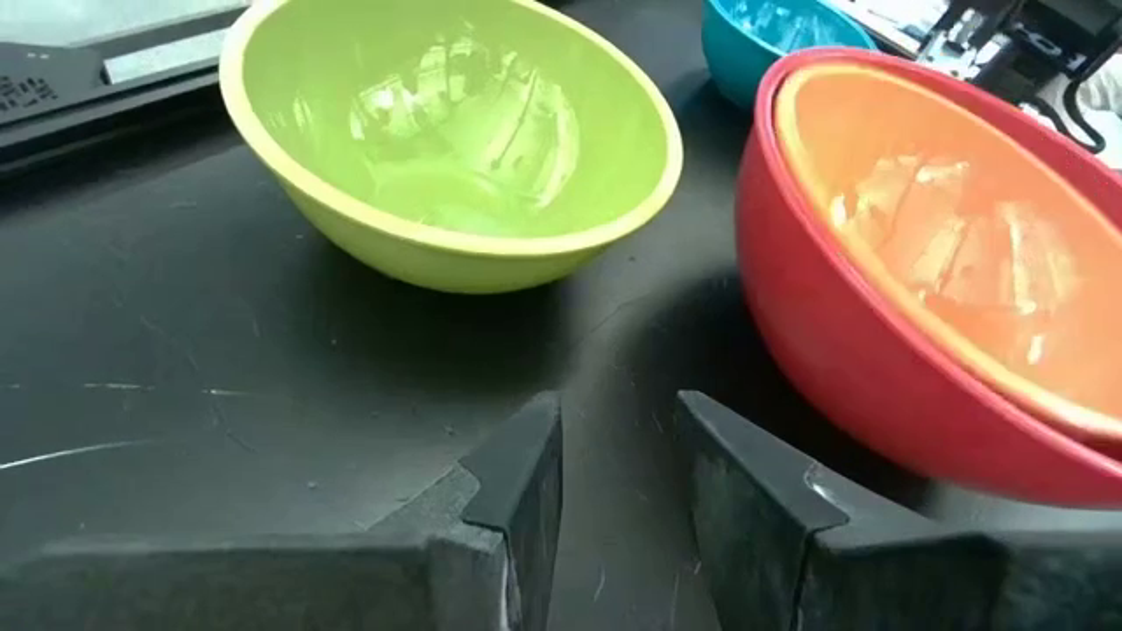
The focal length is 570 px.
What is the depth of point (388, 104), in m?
0.298
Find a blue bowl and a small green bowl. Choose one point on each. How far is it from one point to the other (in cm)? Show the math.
Blue bowl: pixel (742, 51), depth ≈ 42.6 cm
Small green bowl: pixel (461, 132), depth ≈ 31.7 cm
Gap across the image ≈ 21.5 cm
Depth gap = 42.6 − 31.7 = 10.9 cm
Total distance = √(gap across the image² + depth gap²) = √(21.5² + 10.9²) = 24.1 cm
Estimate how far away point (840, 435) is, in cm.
28.8
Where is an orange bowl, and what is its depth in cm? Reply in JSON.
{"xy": [972, 235], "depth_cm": 31.2}
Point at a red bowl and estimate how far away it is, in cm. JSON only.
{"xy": [866, 367], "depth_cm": 20.9}
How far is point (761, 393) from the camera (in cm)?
29.2
